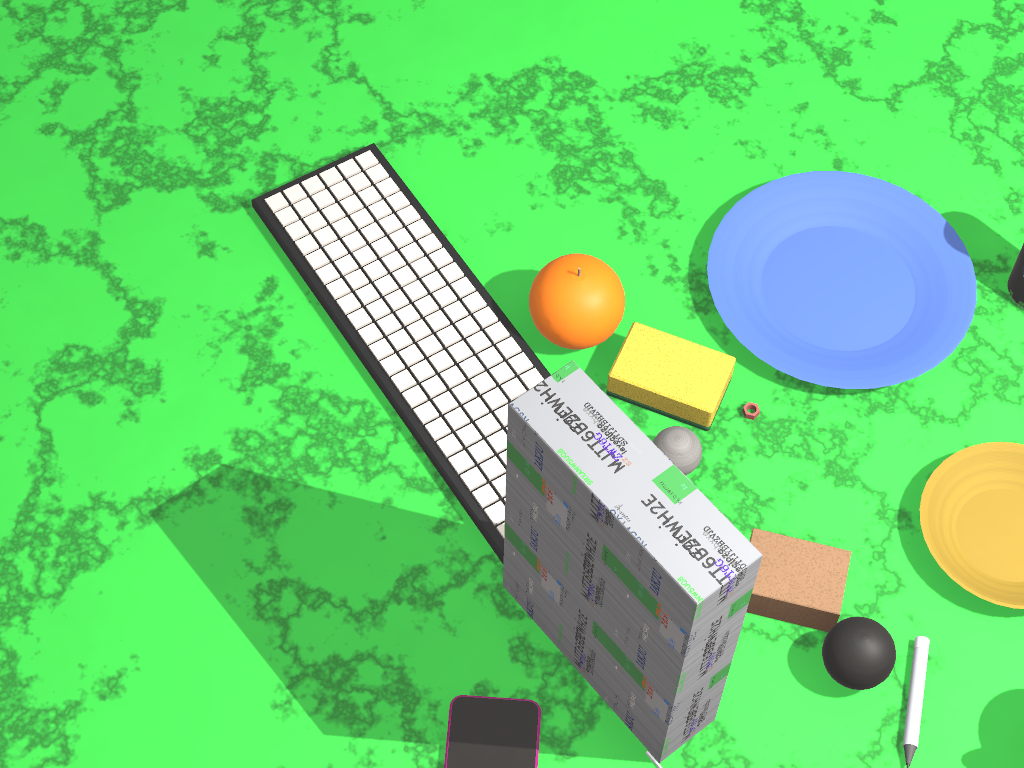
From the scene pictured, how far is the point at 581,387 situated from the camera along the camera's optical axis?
48.91 inches

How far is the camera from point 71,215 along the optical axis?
5.469 feet

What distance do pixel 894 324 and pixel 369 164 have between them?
19.73 inches

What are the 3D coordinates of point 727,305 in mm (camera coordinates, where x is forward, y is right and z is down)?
(1603, 191, -69)

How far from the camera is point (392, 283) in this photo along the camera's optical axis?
1.611 m

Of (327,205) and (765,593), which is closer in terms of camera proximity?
(765,593)

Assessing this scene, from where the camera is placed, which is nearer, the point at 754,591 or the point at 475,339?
the point at 754,591

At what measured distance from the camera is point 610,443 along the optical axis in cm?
121.9

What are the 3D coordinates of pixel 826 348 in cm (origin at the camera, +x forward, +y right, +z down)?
(159.7, 27.7, -3.1)

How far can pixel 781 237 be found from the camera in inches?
65.39

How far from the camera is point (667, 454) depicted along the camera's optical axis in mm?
1498

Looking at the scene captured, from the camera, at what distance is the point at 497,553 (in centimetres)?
147.9

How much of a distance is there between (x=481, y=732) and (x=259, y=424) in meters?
0.340

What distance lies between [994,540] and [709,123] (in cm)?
49.6

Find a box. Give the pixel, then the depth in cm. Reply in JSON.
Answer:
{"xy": [798, 580], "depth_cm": 143.9}

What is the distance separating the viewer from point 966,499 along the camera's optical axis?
4.976ft

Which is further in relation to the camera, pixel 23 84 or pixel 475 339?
pixel 23 84

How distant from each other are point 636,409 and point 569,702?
277 millimetres

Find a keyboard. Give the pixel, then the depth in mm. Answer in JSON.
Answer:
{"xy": [411, 319], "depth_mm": 1590}
